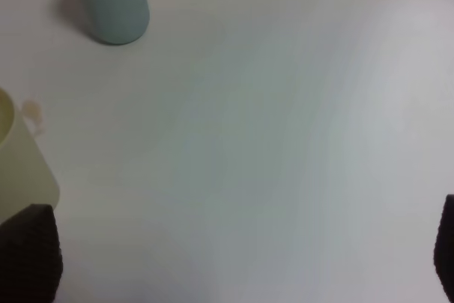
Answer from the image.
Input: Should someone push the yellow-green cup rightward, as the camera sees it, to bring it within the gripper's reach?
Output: yes
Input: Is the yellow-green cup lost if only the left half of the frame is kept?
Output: no
